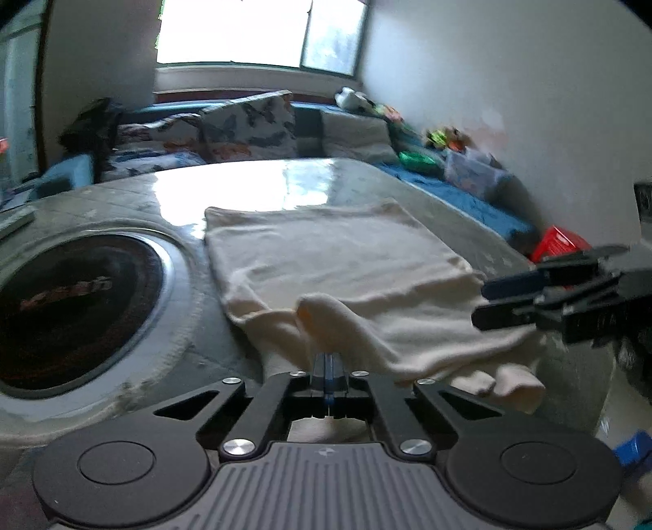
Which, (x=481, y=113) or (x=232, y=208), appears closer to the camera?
(x=232, y=208)

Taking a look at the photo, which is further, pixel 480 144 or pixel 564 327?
pixel 480 144

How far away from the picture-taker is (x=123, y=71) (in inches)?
43.44

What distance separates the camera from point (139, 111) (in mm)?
1265

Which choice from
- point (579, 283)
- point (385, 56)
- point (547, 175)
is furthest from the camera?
point (385, 56)

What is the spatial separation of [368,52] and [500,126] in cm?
162.0

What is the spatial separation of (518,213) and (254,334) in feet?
7.119

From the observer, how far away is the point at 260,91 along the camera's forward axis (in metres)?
2.008

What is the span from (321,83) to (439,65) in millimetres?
1132

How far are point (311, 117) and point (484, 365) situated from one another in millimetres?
2110

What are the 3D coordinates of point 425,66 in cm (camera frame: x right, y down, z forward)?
(84.2, -187.4, 198.0)

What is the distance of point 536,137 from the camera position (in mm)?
1491

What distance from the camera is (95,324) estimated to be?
0.645 ft

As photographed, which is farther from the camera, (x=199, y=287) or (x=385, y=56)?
(x=385, y=56)

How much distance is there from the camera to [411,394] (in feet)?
0.318

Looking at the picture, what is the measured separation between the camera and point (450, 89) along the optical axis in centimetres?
190.0

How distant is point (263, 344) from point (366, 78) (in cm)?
319.3

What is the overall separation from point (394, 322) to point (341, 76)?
3144 millimetres

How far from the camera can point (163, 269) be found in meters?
0.267

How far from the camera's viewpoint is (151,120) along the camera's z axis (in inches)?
52.58

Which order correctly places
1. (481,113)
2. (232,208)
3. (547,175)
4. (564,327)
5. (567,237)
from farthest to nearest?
1. (481,113)
2. (547,175)
3. (567,237)
4. (232,208)
5. (564,327)

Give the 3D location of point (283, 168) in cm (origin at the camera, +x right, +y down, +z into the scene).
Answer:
(-8.7, -23.5, 56.7)

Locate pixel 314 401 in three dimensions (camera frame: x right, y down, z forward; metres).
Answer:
(-0.004, 0.039, 0.097)
